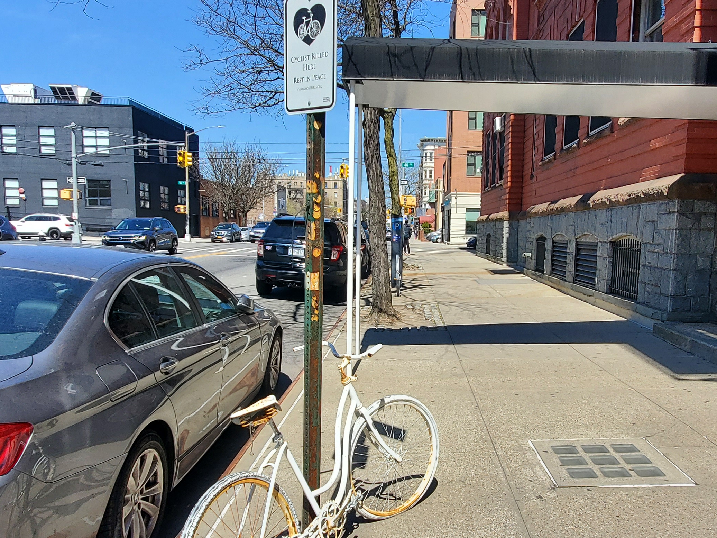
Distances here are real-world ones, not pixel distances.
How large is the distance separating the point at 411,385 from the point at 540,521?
295cm

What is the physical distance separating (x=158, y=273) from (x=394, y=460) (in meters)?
1.82

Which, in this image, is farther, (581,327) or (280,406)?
(581,327)

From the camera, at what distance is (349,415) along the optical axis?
125 inches

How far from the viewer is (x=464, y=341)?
845cm

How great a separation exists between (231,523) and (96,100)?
54395mm

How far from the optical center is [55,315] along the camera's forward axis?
9.88ft

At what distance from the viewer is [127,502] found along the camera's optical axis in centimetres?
292

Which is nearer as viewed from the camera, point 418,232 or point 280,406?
point 280,406

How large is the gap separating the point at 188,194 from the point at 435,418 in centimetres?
5690

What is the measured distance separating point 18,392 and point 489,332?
7.40 m

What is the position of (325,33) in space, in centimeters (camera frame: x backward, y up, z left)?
(-301, 107, 14)

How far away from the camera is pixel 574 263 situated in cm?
1380

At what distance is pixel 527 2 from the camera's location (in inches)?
908

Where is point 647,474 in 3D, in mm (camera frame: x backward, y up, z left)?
(-3886, -1274, -1798)

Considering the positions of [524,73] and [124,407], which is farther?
[524,73]

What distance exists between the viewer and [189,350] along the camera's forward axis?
3690mm

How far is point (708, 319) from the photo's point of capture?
28.2ft

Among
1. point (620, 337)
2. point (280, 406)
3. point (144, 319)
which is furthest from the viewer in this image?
point (620, 337)

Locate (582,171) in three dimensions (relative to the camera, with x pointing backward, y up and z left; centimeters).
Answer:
(-1349, 202, -473)

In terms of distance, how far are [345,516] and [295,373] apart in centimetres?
384

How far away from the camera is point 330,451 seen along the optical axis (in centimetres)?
453

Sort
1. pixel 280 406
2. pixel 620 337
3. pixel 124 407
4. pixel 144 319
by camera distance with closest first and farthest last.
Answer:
1. pixel 124 407
2. pixel 144 319
3. pixel 280 406
4. pixel 620 337
